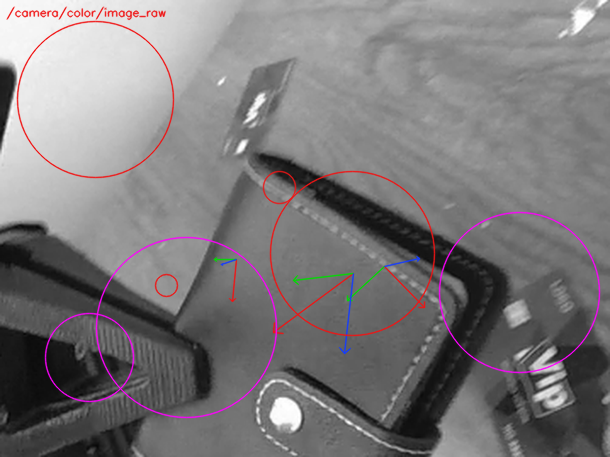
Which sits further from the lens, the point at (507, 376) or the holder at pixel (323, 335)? point at (507, 376)
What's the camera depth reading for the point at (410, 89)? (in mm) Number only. 411
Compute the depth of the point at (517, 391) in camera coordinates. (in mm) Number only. 278
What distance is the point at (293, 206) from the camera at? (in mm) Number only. 162
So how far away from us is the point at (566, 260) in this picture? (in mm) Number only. 290
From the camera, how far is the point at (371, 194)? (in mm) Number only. 394
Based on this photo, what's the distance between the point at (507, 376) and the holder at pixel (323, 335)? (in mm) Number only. 155
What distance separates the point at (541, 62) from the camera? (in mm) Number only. 351
